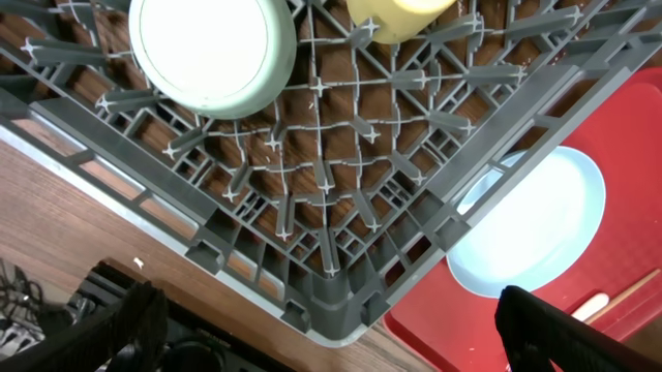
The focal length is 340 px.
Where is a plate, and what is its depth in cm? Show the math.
Position in the image: (528, 227)
Edge pixels: (474, 294), (599, 170)
Size in the image = √((599 − 474)² + (294 − 170)²) = 176 px
True size ≈ 19.4 cm
Depth = focal length × true size ÷ size in the image = 340 × 19.4 ÷ 176 = 37.5 cm
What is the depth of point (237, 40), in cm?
21.3
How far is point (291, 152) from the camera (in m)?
0.336
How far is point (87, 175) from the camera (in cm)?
23.6
